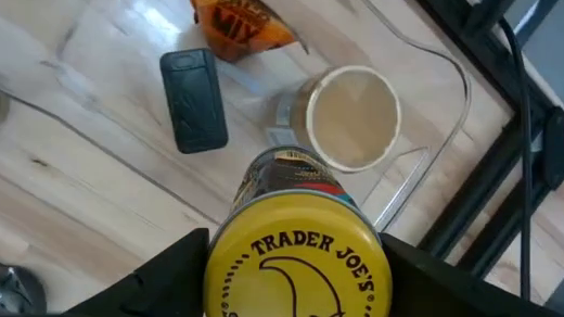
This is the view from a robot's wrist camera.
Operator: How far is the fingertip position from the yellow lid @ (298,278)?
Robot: About 26 mm.
